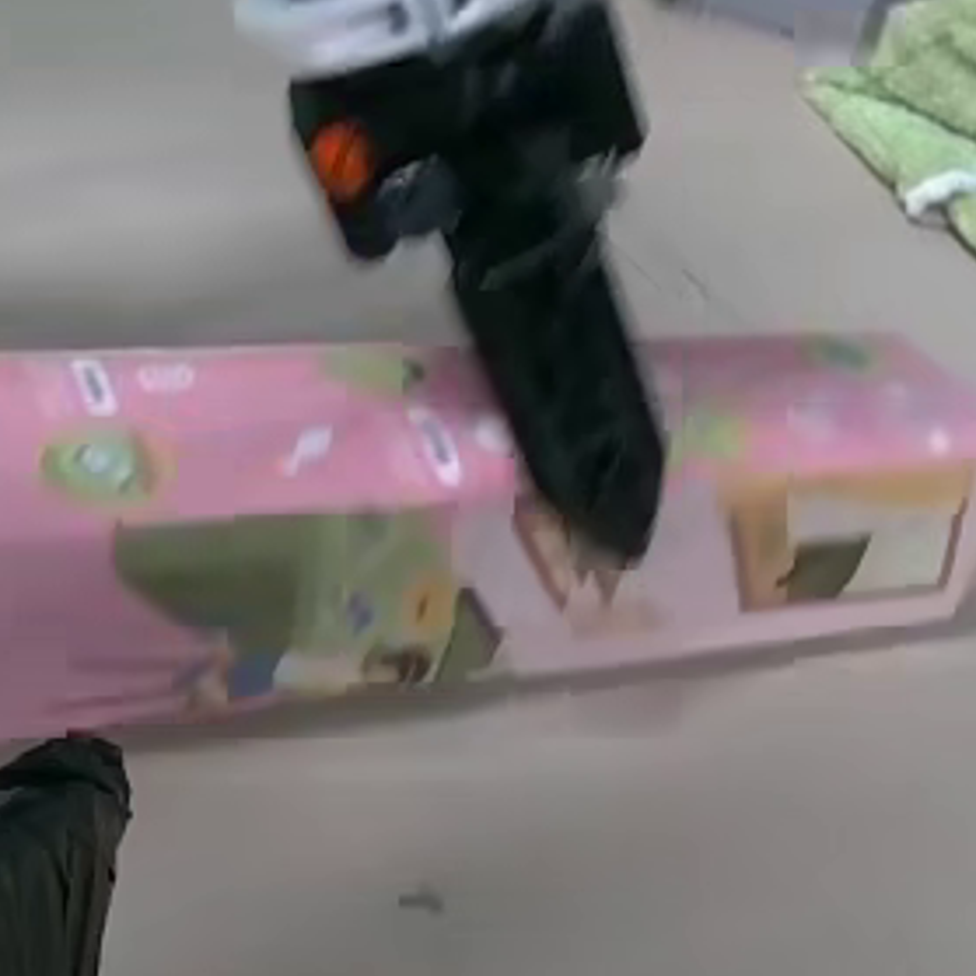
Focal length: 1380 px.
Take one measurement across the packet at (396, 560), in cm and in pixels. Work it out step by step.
Physical span ≈ 6.9 cm
Edges: (366, 343), (415, 690)
Span in the image = √((415 − 366)² + (690 − 343)²) = 350 px
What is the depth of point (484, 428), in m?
0.266
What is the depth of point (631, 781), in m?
0.275
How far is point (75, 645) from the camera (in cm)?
24.3
